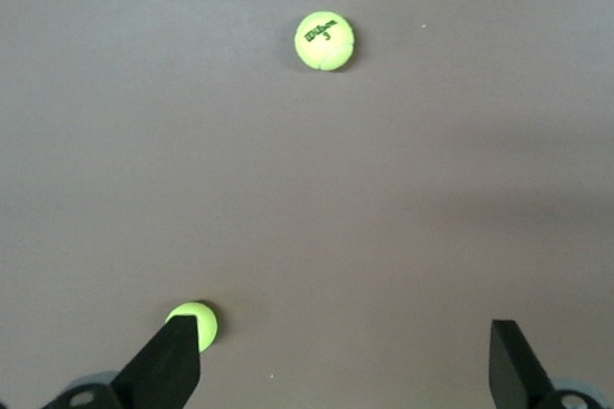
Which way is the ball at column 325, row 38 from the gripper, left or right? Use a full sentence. Relative to my fingers, the ball at column 325, row 38 is on my left.
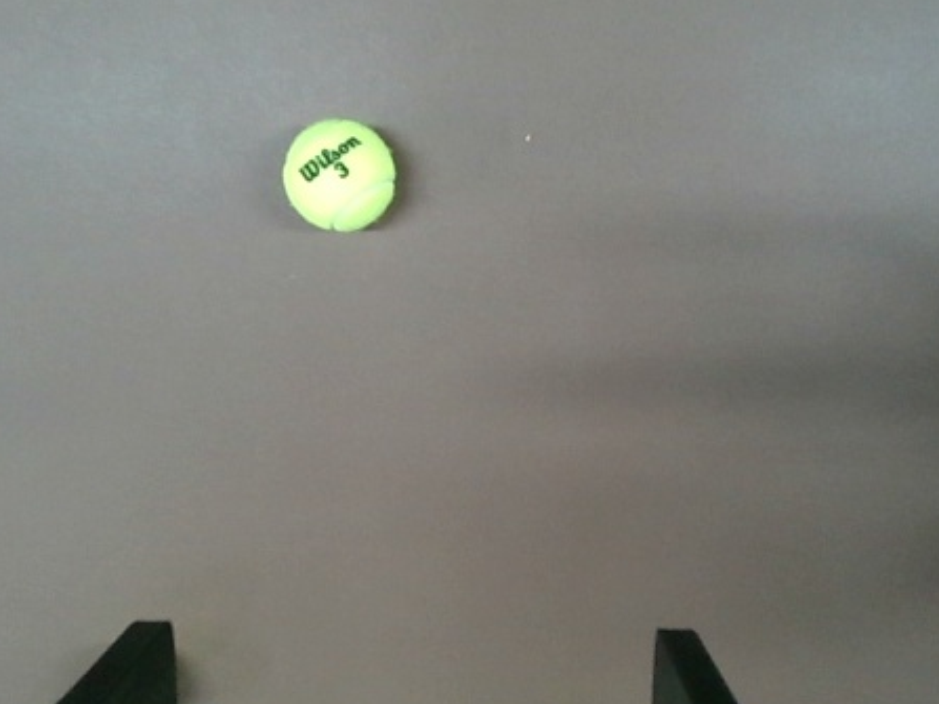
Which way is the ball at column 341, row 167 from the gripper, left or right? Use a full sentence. Relative to my fingers, the ball at column 341, row 167 is on my left.
